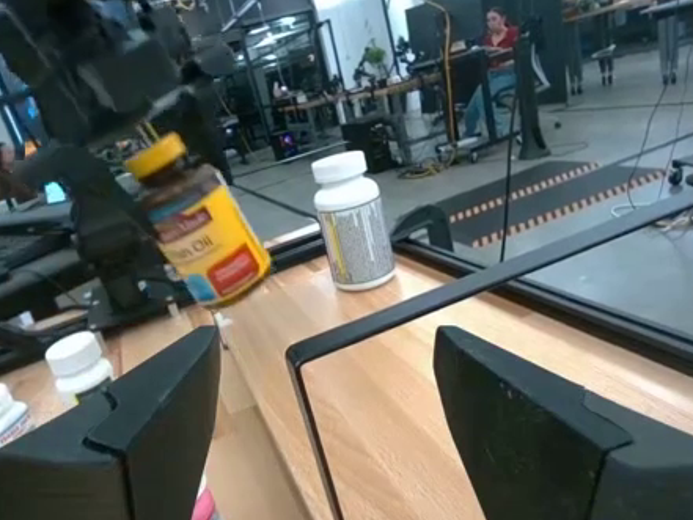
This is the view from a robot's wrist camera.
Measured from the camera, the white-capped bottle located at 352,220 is 492 millimetres away.
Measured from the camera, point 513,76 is 3852 millimetres away.
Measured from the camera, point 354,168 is 507 millimetres away.
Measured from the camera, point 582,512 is 66 millimetres away.
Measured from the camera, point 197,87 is 379 millimetres away.
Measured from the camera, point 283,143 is 4713 millimetres away.
